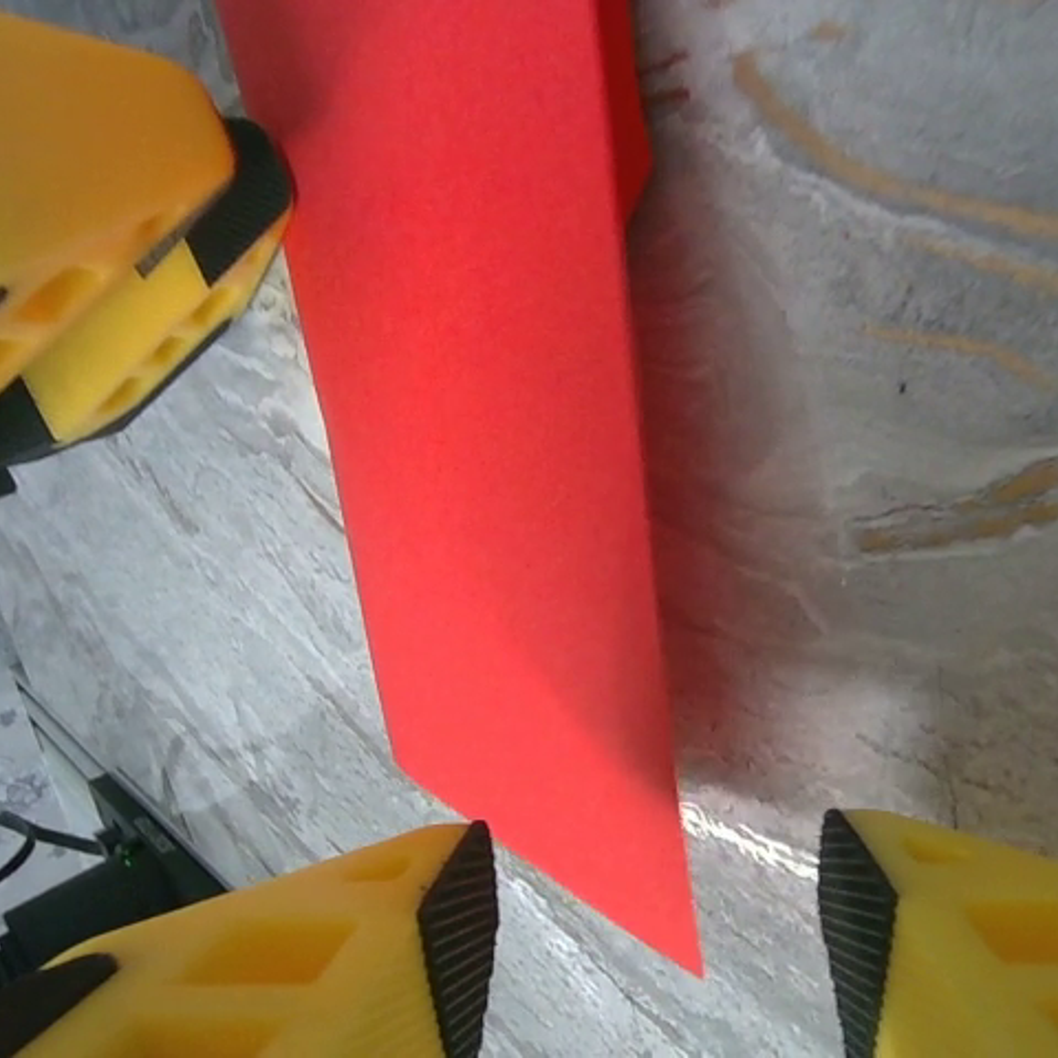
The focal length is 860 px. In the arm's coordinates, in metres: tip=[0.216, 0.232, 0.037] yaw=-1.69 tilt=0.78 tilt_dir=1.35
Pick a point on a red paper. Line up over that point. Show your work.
Red paper: at (446, 131)
Going straight down, the gripper lands at: (791, 753)
Gap right in the picture ~ -0.052 m
Gap up in the picture ~ 0.076 m
Picture right, in the arm's axes = (cos(yaw), sin(yaw)) = (cos(-1.69), sin(-1.69)) = (-0.119, -0.993)
Picture up, in the arm's axes = (-sin(yaw), cos(yaw)) = (0.993, -0.119)
Move = gap right * picture right + gap up * picture up = -0.052 * (-0.119, -0.993) + 0.076 * (0.993, -0.119) = (0.082, 0.043) m
Goal = tip + move = (0.216, 0.232) + (0.082, 0.043) = (0.298, 0.275) m
Distance to move = sqrt(0.082**2 + 0.043**2) = 0.093 m
Lined up to begin with (within 0.02 m)? 0.093 >= 0.02, so no
